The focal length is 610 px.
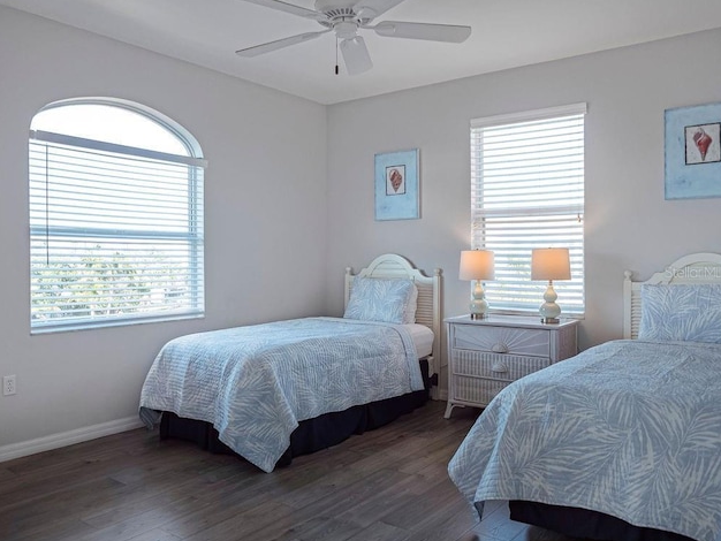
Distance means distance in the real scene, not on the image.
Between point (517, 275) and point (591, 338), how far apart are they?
70cm

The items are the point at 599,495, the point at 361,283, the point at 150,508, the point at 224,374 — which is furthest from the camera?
the point at 361,283

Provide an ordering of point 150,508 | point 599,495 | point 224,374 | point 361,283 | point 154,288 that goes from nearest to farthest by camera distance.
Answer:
point 599,495
point 150,508
point 224,374
point 154,288
point 361,283

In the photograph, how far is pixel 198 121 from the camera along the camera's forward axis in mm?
4560

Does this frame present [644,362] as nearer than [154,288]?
Yes

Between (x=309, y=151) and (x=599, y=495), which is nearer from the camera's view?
(x=599, y=495)

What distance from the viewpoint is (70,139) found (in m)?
3.80

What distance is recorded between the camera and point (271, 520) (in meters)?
2.68

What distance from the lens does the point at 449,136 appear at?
16.1ft

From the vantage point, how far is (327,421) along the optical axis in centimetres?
372

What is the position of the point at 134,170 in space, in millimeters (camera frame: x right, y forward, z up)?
(-1561, 4210, 687)

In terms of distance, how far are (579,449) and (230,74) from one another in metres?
3.78

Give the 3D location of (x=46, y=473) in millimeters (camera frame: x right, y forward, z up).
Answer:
(-1684, 3273, -1091)

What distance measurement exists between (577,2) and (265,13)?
176 centimetres

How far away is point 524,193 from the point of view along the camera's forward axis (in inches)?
179

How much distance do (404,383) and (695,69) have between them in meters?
2.81

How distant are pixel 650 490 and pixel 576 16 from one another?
2.71 m

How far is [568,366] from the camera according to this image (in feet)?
9.10

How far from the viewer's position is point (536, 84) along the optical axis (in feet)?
14.7

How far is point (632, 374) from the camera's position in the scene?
8.49ft

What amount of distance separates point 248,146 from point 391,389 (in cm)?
228

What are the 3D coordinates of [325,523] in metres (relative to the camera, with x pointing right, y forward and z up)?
(-0.15, 2.66, -1.10)
